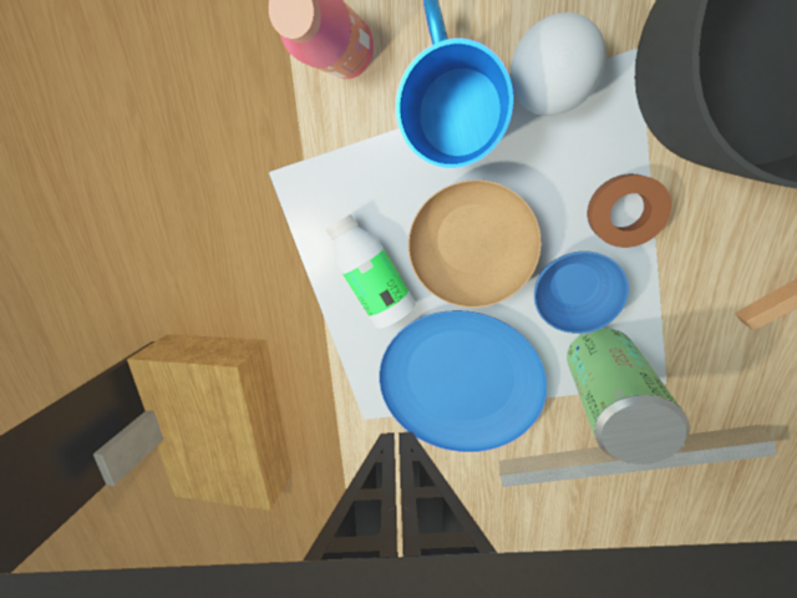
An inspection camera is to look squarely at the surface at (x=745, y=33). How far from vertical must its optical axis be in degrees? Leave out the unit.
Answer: 0
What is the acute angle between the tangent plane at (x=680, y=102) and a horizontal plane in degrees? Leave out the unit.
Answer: 89
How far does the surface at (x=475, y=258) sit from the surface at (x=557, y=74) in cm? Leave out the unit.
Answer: 17.1
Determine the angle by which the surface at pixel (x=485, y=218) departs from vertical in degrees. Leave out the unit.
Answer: 90
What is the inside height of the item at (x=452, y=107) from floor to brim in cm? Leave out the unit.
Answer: 8.5
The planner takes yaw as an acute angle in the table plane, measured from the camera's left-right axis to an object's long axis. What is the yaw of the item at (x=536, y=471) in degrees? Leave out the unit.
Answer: 21
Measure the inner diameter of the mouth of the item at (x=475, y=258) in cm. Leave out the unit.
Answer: 11.7
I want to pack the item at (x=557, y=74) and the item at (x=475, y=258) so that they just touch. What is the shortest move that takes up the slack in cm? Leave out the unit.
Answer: 5.9
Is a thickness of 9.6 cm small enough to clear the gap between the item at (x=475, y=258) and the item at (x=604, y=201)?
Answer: No
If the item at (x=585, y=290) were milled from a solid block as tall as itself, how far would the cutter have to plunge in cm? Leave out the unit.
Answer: 2.7
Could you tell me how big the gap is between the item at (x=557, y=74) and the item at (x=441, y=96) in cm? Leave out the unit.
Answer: 0.7
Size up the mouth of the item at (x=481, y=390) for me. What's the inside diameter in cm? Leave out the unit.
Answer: 18.1
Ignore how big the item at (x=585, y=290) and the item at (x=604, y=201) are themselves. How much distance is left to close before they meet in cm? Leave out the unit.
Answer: 1.1
